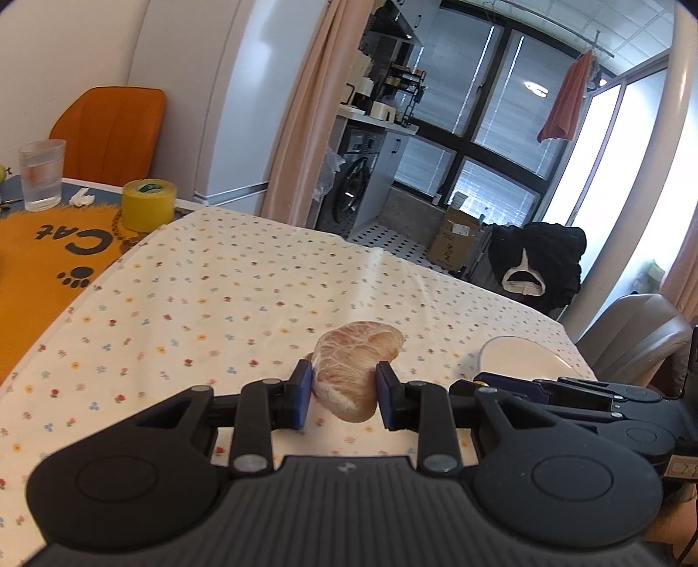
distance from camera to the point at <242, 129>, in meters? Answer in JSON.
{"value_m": 0.849}
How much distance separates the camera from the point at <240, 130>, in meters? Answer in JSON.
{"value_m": 0.843}
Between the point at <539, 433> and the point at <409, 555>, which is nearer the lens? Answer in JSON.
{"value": "point at <409, 555>"}
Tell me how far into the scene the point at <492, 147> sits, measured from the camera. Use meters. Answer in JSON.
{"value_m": 2.338}
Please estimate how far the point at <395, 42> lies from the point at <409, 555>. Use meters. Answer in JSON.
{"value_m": 3.078}
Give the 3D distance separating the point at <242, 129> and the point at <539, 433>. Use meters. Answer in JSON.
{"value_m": 1.009}
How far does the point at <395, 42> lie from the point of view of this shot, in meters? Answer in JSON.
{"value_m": 2.161}
